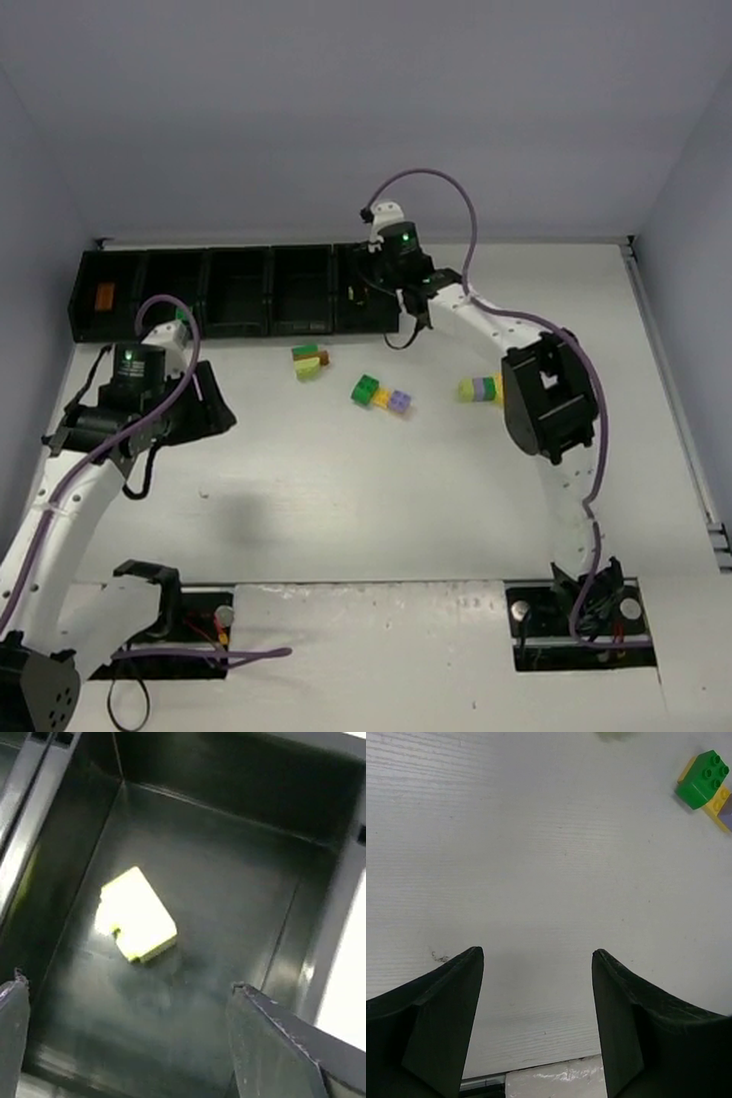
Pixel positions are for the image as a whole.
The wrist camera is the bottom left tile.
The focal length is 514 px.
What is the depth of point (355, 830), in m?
0.172
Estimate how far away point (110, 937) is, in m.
0.249
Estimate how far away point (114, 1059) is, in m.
0.239
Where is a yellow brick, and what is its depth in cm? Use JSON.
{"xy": [136, 916], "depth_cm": 21.5}
